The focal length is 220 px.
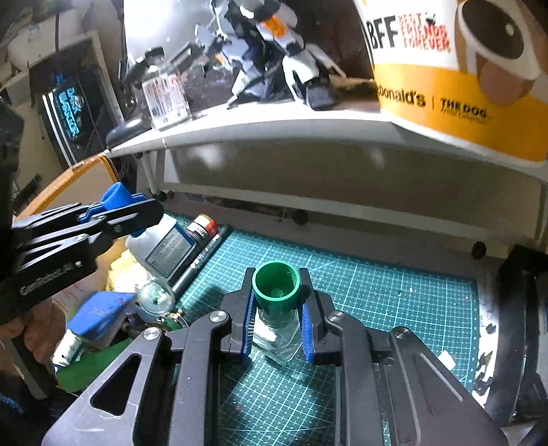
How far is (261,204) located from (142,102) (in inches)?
9.92

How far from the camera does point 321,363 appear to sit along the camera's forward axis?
0.066 m

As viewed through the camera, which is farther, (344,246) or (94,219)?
(344,246)

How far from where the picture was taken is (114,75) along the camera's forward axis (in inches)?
14.51

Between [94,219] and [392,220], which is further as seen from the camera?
[392,220]

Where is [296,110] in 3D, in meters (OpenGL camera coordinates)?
(0.017, 0.087, -0.152)

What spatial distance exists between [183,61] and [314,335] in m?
0.319

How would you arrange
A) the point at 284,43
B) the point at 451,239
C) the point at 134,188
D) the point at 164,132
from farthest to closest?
the point at 134,188 → the point at 164,132 → the point at 451,239 → the point at 284,43

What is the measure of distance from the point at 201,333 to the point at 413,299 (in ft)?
0.584

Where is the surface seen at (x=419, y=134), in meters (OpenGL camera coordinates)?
(0.079, 0.048, -0.093)

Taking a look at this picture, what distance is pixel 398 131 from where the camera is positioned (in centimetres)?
10.2

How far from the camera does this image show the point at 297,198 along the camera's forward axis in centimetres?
26.7

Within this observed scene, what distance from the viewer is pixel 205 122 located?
20.1cm

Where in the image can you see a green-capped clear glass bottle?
(275, 295)

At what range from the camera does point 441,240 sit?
0.619 feet

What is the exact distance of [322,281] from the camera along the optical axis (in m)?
0.200

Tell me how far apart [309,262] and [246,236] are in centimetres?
8.9

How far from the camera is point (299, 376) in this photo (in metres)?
0.135
